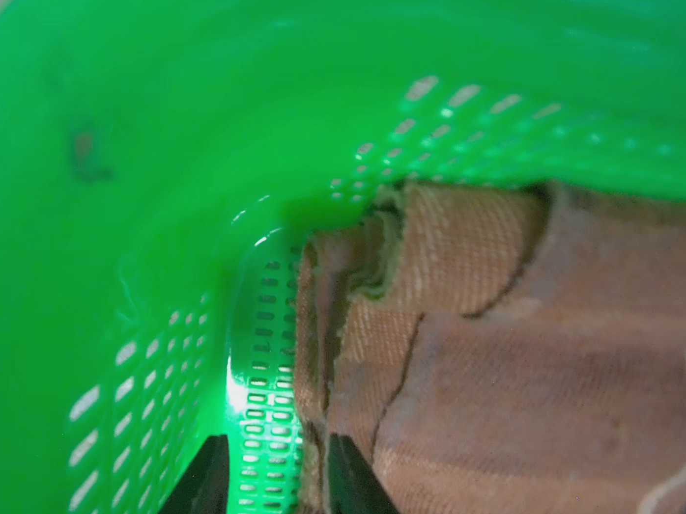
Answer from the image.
How far does pixel (215, 493) lie from the point of view of this shot? Tell me briefly.
Pixel (215, 493) sits about 0.078 m away.

How far is pixel (297, 323) to pixel (215, 493)? Tell me briefly.
The distance is about 0.056 m.

I need to know which of pixel (208, 432) and pixel (351, 500) is farther from the camera. Tell me briefly.
Pixel (208, 432).

Seen from the camera, which is farther off, pixel (220, 497) or pixel (297, 323)? Tell me briefly.
Pixel (297, 323) is farther.

